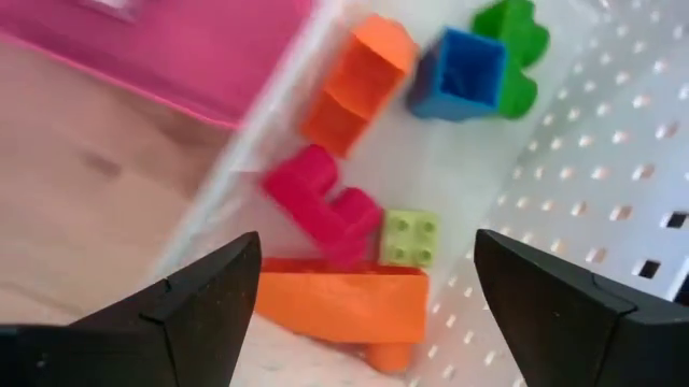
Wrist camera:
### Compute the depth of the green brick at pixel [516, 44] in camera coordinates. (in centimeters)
Approx. 18.7 centimeters.

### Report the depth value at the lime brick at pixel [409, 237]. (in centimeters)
Approx. 20.7 centimeters.

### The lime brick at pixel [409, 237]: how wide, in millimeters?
Approx. 34 millimeters.

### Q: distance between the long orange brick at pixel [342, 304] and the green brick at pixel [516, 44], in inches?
Approx. 6.7 inches.

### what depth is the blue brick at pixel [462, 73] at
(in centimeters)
Approx. 18.8 centimeters.

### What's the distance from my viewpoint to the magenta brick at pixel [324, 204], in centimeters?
Approx. 18.5 centimeters.

